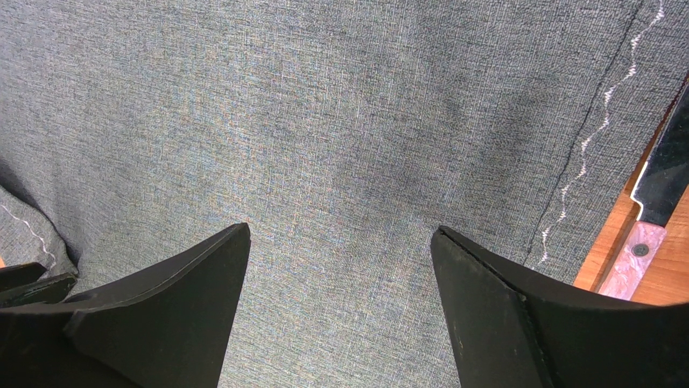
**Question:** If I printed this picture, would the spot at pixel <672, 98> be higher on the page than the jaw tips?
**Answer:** Yes.

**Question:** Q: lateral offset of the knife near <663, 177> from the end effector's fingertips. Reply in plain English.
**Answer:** Best guess: 0.140 m to the right.

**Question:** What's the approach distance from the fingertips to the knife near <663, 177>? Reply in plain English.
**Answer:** 0.018 m.

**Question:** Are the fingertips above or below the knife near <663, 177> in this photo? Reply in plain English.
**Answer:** The fingertips appear below the knife near <663, 177> in the photo.

